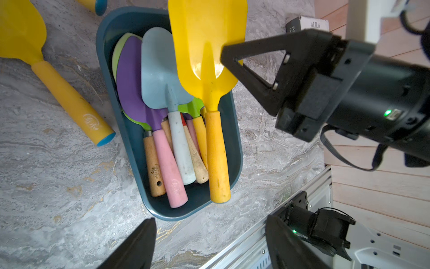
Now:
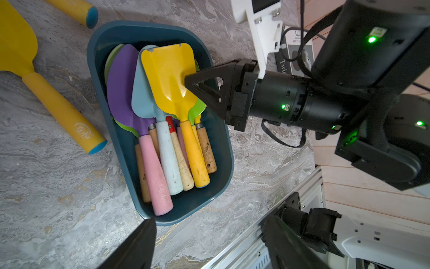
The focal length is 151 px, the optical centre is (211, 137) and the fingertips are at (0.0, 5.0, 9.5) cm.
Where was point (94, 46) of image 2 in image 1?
[103, 33]
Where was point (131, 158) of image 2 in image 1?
[139, 151]
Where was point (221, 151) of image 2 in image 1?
[231, 146]
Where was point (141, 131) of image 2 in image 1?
[153, 123]
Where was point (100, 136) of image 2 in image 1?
[108, 128]
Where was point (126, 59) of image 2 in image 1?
[132, 50]
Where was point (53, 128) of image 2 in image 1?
[62, 119]
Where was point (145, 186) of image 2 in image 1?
[153, 180]
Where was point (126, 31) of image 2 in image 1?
[135, 18]
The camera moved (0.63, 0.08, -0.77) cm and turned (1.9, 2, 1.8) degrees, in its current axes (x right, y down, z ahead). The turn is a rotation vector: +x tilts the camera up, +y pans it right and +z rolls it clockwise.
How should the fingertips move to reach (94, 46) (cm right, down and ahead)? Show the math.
In image 1: (103, 33)
Lens distortion: small
Corrected for the turn = (103, 33) rotated by (-1.9, -2, -1.8) degrees = (94, 41)
Disparity in y = 41 - 46 = -5 px, too small to triangulate
Depth ~ 15.6 cm
Right of the camera ~ -12.1 cm
Down from the camera ~ -8.9 cm
From the fingertips = (right, down, depth) - fingertips = (-12.1, -8.9, 15.6) - (0.0, 5.0, 9.5) = (-12.1, -13.9, 6.1) cm
Would closing now pinch that exact spot? no
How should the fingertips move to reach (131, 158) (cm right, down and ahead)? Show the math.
In image 1: (139, 151)
Lens distortion: small
Corrected for the turn = (139, 151) rotated by (-1.9, -2, -1.8) degrees = (133, 159)
Disparity in x = 133 - 131 = 2 px, too small to triangulate
Depth ~ 22.5 cm
Right of the camera ~ -11.9 cm
Down from the camera ~ 2.9 cm
From the fingertips = (right, down, depth) - fingertips = (-11.9, 2.9, 22.5) - (0.0, 5.0, 9.5) = (-11.9, -2.1, 13.0) cm
Would closing now pinch that exact spot? no
